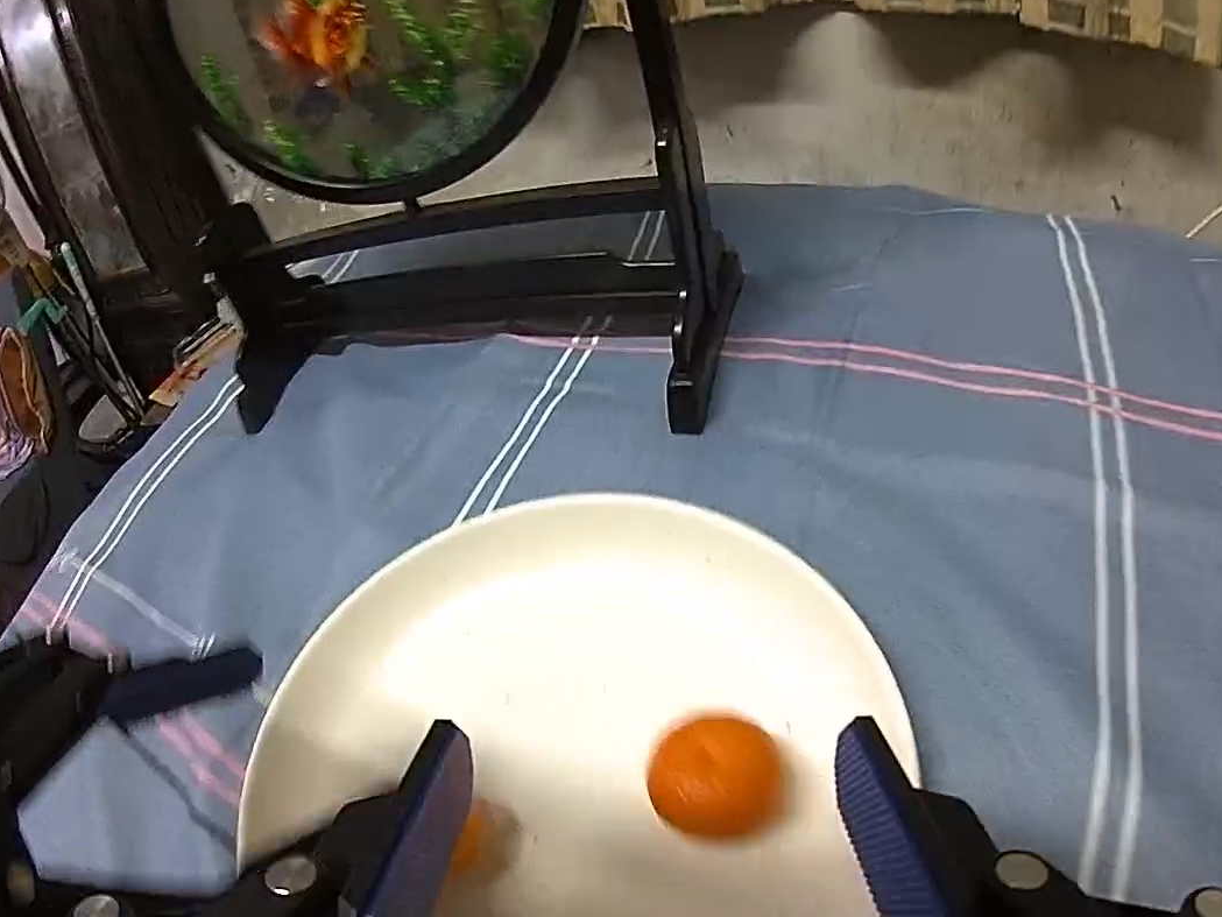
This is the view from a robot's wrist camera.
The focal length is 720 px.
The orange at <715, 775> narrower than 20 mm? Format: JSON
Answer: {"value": false}
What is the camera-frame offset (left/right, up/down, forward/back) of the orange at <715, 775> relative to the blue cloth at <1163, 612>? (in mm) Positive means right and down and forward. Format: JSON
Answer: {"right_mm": -186, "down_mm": 45, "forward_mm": -21}
